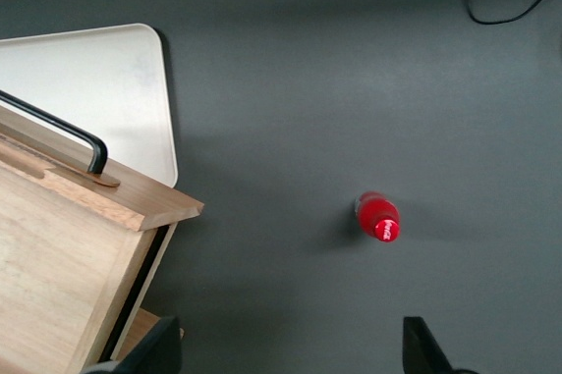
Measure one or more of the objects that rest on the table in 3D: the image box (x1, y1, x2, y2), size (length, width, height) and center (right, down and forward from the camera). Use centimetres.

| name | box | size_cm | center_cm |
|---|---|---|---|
| red bottle | [355, 191, 400, 242] | [4.3, 4.0, 18.7] | [12.8, 3.3, 50.9] |

